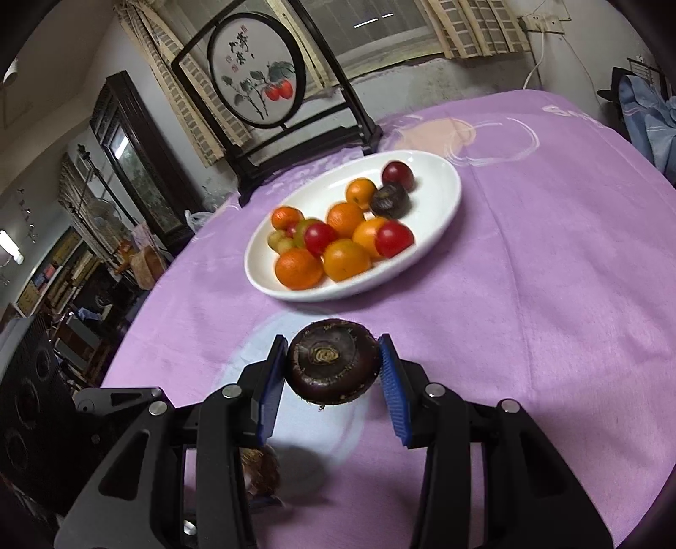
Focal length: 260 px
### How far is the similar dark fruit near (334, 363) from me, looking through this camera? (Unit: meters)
about 0.108m

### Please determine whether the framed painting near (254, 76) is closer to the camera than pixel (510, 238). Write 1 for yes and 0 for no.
0

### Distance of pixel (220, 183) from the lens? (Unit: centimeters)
about 146.7cm

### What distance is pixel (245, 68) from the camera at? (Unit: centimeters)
about 39.9cm

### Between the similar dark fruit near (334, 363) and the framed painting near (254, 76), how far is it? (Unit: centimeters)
about 57.7cm

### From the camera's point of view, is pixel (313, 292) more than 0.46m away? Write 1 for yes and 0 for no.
0

